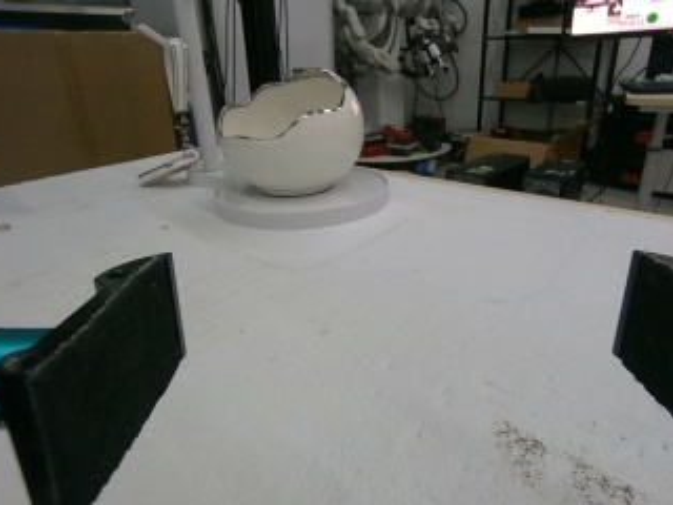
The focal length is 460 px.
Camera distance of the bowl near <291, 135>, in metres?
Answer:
Approximately 0.366 m.
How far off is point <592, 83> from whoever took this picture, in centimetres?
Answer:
About 247.7 cm.
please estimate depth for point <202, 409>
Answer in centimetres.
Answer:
Close to 19.0 cm.
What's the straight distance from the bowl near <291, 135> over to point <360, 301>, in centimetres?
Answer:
Straight line: 16.7 cm.
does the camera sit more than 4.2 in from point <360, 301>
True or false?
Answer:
true
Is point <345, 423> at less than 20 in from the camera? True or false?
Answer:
true
